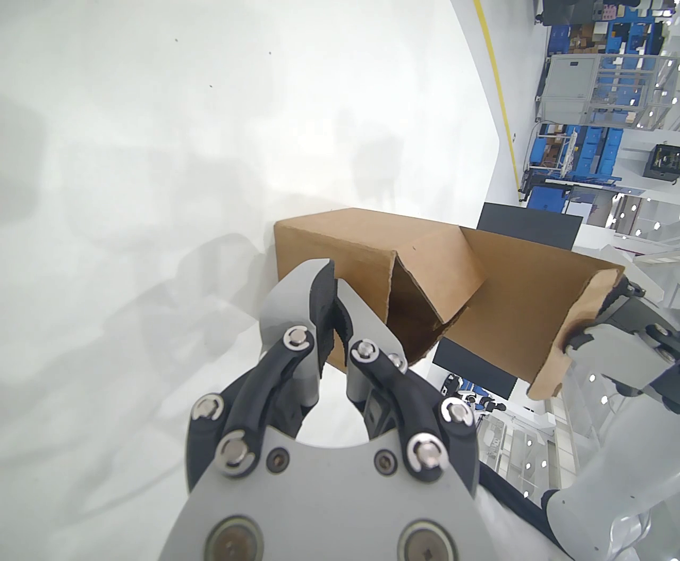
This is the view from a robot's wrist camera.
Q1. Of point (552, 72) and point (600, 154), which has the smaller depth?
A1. point (552, 72)

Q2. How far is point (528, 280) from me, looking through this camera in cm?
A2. 13.4

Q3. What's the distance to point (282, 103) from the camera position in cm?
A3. 13.0

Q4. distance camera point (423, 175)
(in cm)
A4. 28.0

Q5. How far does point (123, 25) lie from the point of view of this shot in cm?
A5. 7.5

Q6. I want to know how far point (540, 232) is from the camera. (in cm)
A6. 90.7

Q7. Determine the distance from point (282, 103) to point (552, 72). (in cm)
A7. 671.1

